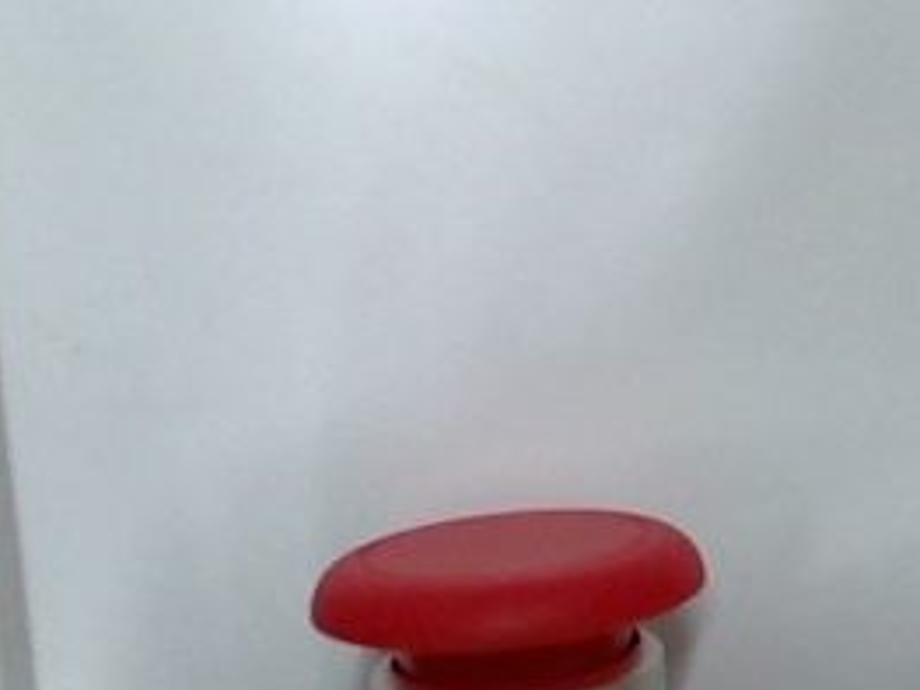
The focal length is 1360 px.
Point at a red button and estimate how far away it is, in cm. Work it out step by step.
Location: (494, 604)
Edges: (317, 625), (700, 587)
Size in pixels = sqrt((700 - 317)^2 + (625 - 587)^2) = 385 px
True size: about 4.1 cm
Distance = focal length * true size / size in pixels = 1360 * 4.1 / 385 = 14.5 cm
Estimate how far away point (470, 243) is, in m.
0.20
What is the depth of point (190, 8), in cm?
19.2
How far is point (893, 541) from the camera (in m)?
0.20
